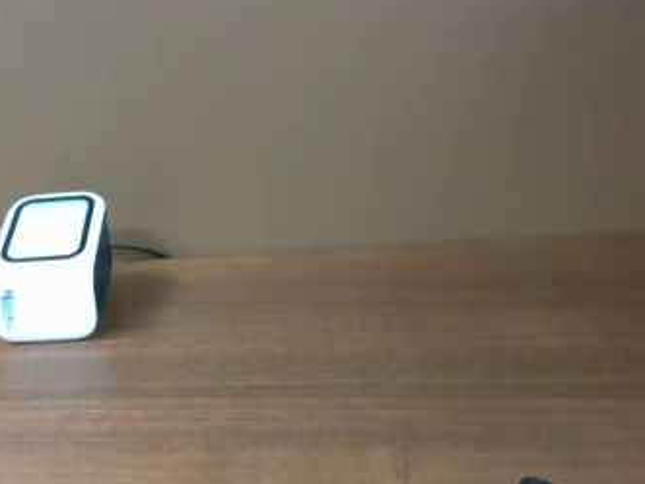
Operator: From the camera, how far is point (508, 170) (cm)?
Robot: From where the picture was taken, point (508, 170) is about 63.2 centimetres away.
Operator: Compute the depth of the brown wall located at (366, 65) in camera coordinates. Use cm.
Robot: From where the picture was taken, the brown wall located at (366, 65) is about 57.9 centimetres away.
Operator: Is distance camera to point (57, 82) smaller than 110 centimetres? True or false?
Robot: True
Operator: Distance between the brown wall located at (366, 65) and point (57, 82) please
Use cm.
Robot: The segment joining the brown wall located at (366, 65) and point (57, 82) has a length of 27.9 centimetres.
